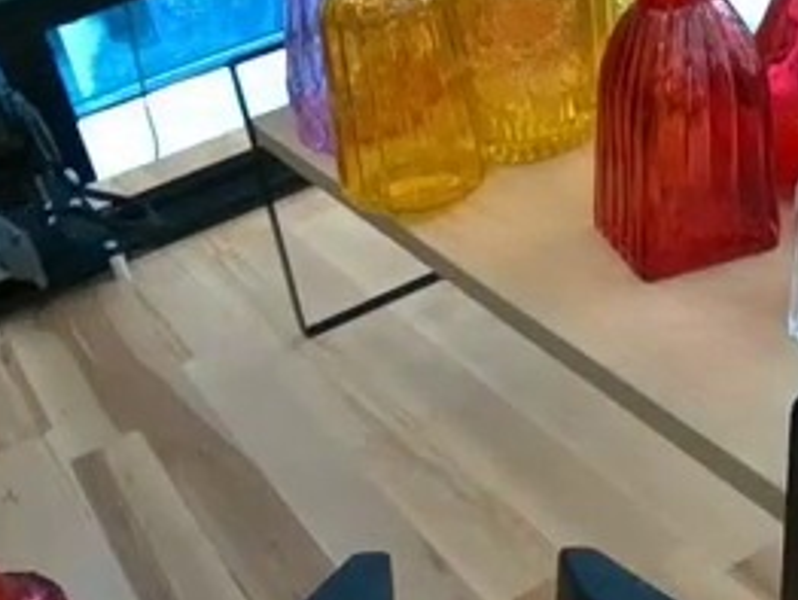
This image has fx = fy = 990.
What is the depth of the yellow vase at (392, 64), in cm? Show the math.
Physical size ≈ 5.3 cm
Edge pixels: (329, 75), (458, 53)
Size in pixels = √((458 − 329)² + (75 − 53)²) = 131 px
Distance from the camera = focal length × physical size ÷ size in pixels = 990 × 5.3 ÷ 131 = 40.1 cm
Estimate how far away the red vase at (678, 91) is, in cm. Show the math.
Physical size ≈ 5.3 cm
Edge pixels: (598, 98), (762, 85)
Size in pixels = √((762 − 598)² + (98 − 85)²) = 165 px
Distance from the camera = focal length × physical size ÷ size in pixels = 990 × 5.3 ÷ 165 = 31.8 cm
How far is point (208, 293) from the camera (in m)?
0.718
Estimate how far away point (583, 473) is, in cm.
49.6
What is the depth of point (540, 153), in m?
0.445
